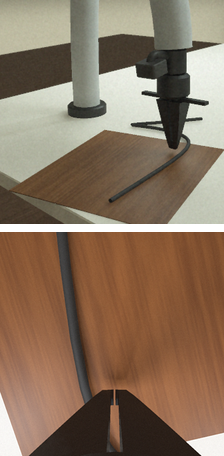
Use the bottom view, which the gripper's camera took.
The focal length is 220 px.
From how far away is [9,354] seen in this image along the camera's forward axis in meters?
0.150

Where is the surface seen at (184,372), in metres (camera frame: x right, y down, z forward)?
(0.048, 0.019, 0.148)

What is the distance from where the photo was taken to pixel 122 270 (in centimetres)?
14.0

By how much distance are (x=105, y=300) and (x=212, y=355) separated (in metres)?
0.079

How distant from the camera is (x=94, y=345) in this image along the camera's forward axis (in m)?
0.147

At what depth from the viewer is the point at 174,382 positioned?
14.9 centimetres

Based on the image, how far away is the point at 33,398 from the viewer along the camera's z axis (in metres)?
0.154

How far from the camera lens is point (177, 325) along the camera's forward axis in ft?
0.471

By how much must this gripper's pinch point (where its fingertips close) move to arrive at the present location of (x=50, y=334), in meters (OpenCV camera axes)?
(-0.043, -0.038, 0.003)

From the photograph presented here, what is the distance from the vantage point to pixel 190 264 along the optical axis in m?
0.138

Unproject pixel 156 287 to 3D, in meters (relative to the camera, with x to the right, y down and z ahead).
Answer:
(0.029, -0.036, 0.141)

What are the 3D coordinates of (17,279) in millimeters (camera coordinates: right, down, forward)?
(-61, -41, 143)

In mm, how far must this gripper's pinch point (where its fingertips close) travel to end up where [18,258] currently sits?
106

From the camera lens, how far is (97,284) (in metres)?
0.142

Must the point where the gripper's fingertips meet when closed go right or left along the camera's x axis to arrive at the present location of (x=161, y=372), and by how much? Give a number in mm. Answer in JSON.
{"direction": "right", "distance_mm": 31}

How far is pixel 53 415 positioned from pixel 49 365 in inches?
1.42

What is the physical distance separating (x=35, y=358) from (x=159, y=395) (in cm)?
8.8

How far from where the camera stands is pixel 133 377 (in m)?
0.149

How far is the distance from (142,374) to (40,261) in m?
0.099

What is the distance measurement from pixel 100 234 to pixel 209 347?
0.330 ft

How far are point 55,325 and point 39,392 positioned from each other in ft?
0.158
